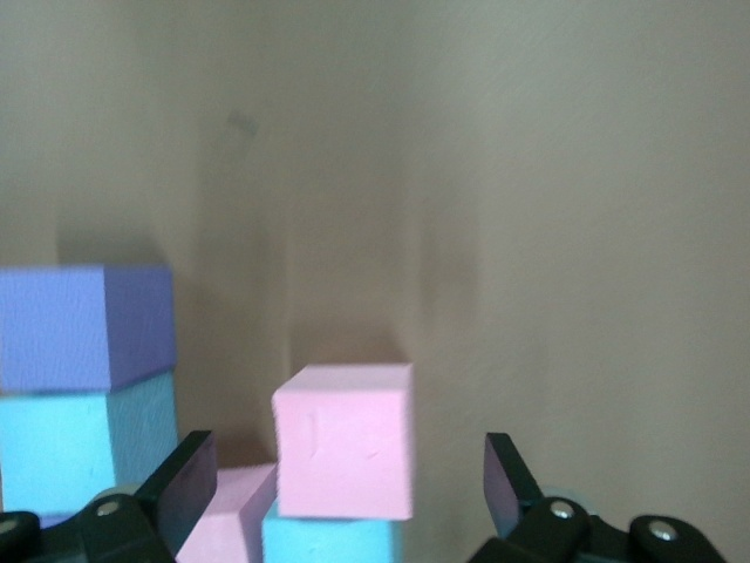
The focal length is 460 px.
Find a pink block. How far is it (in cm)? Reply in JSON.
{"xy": [345, 428], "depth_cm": 20.1}
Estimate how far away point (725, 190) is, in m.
0.24
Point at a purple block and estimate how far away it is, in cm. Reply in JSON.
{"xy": [82, 327], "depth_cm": 21.5}
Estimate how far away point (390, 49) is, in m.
0.25
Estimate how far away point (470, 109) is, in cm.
25.0
